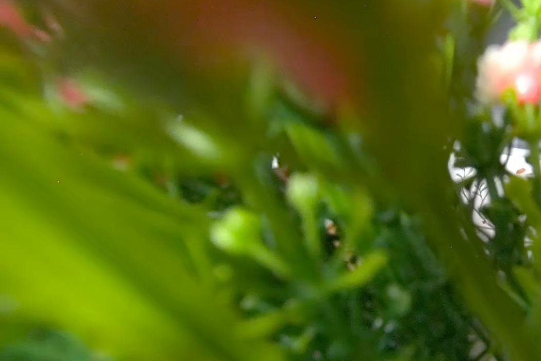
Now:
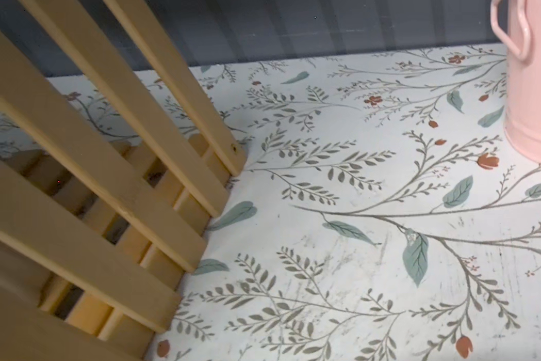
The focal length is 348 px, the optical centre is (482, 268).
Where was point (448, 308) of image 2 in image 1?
out of view
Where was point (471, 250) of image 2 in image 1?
out of view
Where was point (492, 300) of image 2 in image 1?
out of view
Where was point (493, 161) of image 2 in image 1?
out of view
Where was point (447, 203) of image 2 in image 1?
out of view
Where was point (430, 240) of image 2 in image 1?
out of view
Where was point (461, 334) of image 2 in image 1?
out of view
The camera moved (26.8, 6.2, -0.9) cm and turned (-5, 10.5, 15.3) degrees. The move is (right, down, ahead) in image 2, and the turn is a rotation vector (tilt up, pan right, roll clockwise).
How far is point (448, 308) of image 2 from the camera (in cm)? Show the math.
In image 1: out of view, so can't triangulate
Estimated depth ≈ 18.4 cm
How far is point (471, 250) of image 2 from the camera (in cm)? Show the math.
In image 1: out of view, so can't triangulate
Estimated depth ≈ 20.5 cm
